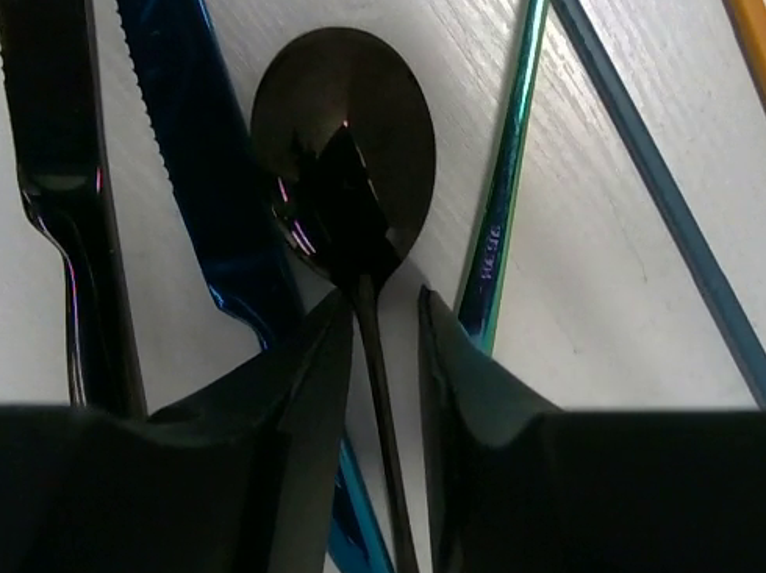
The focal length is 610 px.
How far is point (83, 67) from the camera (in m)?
0.129
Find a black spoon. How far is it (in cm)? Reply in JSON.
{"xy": [344, 138], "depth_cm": 13.0}
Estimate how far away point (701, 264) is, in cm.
14.8
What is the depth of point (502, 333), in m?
0.153
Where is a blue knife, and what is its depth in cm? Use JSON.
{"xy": [175, 85], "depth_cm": 13.1}
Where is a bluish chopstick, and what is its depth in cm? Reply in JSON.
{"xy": [669, 206], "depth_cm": 14.3}
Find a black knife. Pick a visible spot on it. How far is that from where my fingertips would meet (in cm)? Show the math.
Where the fingertips would meet: pixel (383, 302), depth ≈ 14.9 cm
Black knife: pixel (50, 85), depth ≈ 13.0 cm
Forward = object depth - fingertip depth = 13.0 - 14.9 = -1.9 cm
Right of the fingertips ≈ -7.1 cm
Down from the fingertips ≈ -4.9 cm
Distance = √(forward² + right² + down²) = √((-1.9)² + (-7.1)² + (-4.9)²) = 8.8 cm
